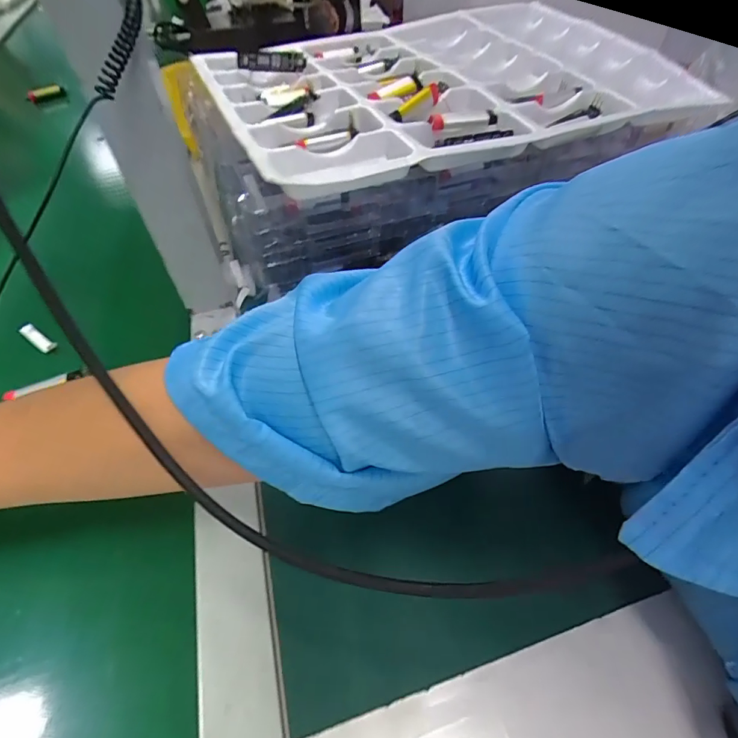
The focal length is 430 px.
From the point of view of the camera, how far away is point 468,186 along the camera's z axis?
0.386m

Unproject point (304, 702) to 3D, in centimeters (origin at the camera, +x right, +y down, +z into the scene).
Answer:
(-3.2, 16.7, 21.7)

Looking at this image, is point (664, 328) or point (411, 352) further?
point (411, 352)

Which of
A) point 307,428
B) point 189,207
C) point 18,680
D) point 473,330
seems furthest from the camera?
point 18,680

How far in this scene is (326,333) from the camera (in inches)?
7.02

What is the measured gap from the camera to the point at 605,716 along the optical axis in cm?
21.2

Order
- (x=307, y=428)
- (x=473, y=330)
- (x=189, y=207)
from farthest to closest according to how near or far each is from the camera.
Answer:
(x=189, y=207)
(x=307, y=428)
(x=473, y=330)

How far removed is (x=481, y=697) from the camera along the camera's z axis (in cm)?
21.8

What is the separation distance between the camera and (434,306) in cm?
17.4

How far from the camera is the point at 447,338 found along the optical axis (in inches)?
6.82

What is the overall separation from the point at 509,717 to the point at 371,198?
1.120 feet

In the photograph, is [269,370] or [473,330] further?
[269,370]

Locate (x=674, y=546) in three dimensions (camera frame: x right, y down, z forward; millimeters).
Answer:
(97, 56, 136)

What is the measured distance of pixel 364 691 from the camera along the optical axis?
0.220 m

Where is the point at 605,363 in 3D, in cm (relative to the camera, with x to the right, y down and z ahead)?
(8.4, -0.2, 15.0)

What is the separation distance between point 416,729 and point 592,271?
0.742ft

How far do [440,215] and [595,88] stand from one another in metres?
0.187

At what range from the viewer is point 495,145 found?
0.325 meters

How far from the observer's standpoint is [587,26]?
48.1cm

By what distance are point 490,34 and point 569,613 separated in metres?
0.602

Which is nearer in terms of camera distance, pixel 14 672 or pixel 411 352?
pixel 411 352

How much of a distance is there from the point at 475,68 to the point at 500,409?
1.512ft

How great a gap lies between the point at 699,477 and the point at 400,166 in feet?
0.848
